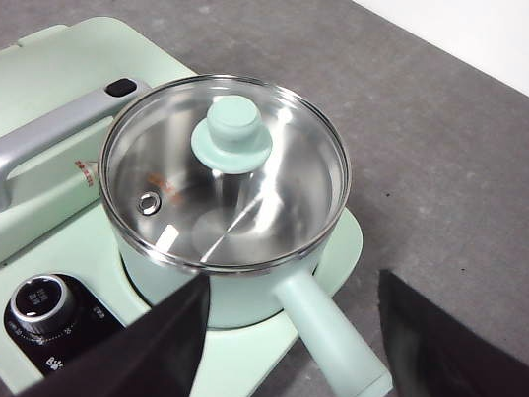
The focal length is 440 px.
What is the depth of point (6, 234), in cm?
29.8
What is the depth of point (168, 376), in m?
0.092
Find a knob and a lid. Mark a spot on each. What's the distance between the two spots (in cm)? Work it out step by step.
Knob: at (41, 301), depth ≈ 28.0 cm
Lid: at (225, 170), depth ≈ 25.9 cm
Gap in the image plane ≈ 14.3 cm
Depth gap = 28.0 - 25.9 = 2.1 cm
Straight-line distance = sqrt(gap in the image plane^2 + depth gap^2) = sqrt(14.3^2 + 2.1^2) = 14.5 cm
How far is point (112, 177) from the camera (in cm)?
27.9
